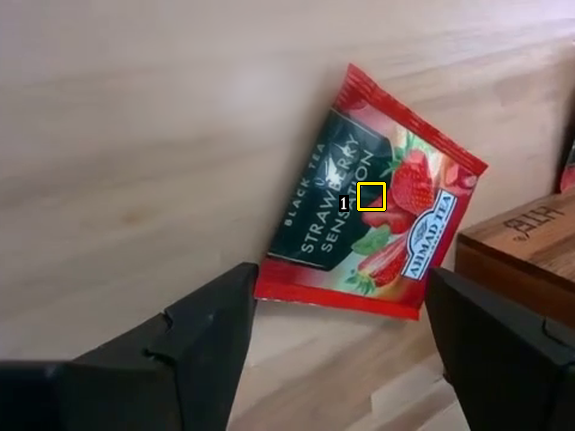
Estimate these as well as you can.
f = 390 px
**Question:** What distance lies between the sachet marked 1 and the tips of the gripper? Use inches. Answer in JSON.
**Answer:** {"value_in": 1.1}

